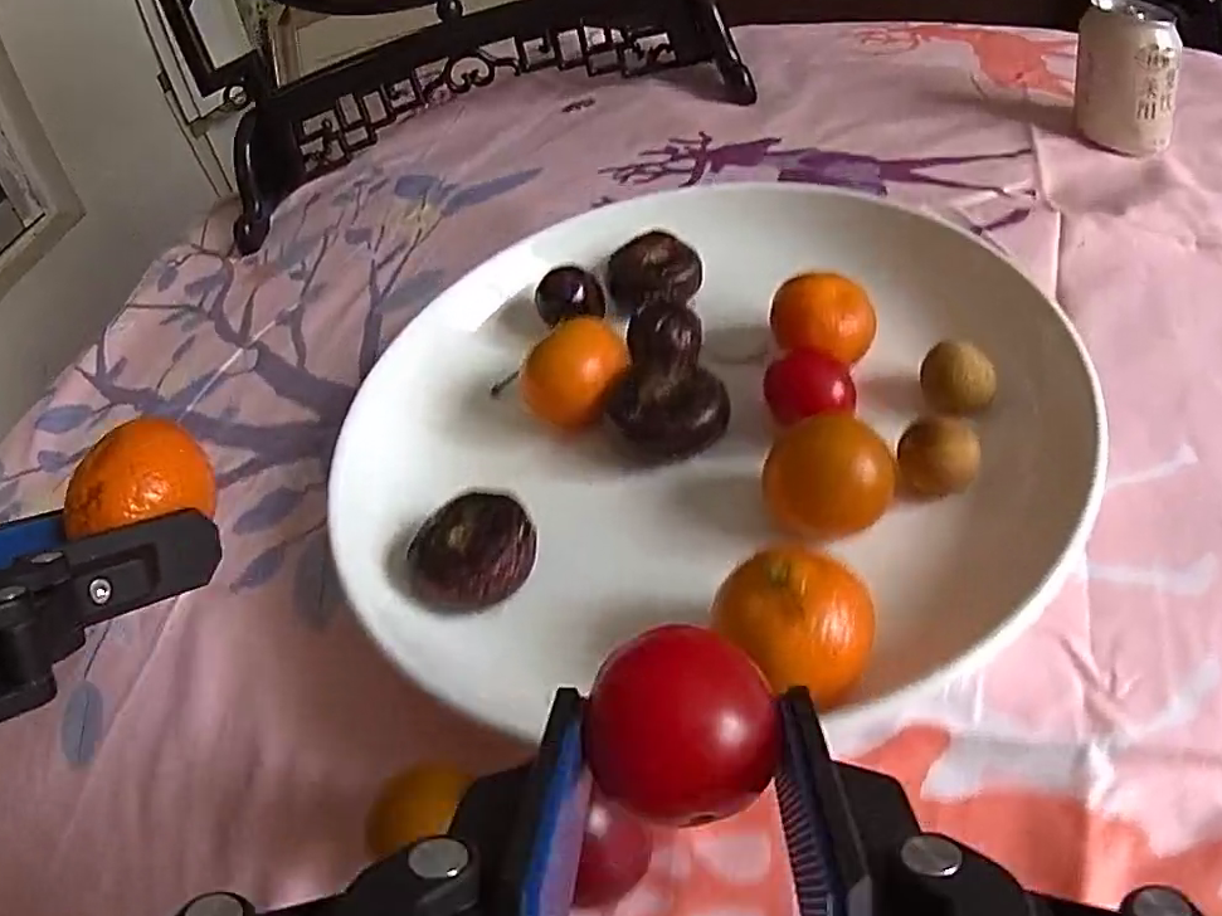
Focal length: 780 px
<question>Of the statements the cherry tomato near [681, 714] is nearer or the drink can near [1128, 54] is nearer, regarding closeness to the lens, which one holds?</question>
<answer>the cherry tomato is nearer</answer>
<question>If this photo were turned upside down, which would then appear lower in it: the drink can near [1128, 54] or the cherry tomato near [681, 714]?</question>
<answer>the drink can</answer>
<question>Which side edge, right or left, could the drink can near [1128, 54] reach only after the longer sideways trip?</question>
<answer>left</answer>
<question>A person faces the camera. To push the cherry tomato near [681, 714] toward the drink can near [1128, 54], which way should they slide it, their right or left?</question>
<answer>left</answer>
